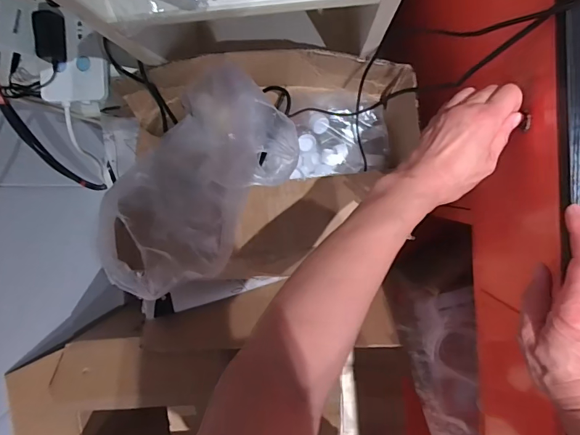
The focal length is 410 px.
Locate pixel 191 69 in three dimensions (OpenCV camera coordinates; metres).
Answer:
(-0.135, -0.202, 0.552)

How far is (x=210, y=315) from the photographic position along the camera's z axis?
808mm

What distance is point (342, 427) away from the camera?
3.701ft

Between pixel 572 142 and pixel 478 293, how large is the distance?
0.266m

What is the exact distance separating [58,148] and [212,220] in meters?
0.525

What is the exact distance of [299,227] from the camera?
58.0 cm

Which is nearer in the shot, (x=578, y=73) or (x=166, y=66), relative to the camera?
(x=578, y=73)

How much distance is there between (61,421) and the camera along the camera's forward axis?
78.3 centimetres

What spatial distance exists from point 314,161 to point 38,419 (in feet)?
2.325

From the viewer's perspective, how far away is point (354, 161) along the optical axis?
608 mm

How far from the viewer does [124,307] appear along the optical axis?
3.369 ft

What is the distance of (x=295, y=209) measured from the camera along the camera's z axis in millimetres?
589

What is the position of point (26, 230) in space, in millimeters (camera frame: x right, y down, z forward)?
(-563, 27, 845)

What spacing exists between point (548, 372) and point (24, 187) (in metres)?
0.873

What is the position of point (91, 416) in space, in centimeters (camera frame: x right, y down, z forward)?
(-43.6, 43.7, 87.5)

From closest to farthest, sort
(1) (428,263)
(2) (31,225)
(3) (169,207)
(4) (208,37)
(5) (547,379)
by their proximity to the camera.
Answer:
(5) (547,379) → (3) (169,207) → (4) (208,37) → (2) (31,225) → (1) (428,263)

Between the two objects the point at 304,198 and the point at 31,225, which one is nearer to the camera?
the point at 304,198

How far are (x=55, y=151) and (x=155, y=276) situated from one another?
54.4 cm

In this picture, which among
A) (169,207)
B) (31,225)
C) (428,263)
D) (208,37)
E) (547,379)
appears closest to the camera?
(547,379)

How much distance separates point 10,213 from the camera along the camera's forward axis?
767mm

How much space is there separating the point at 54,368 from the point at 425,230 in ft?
3.126

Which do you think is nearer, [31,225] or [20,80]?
[20,80]

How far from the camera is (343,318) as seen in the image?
1.006 feet
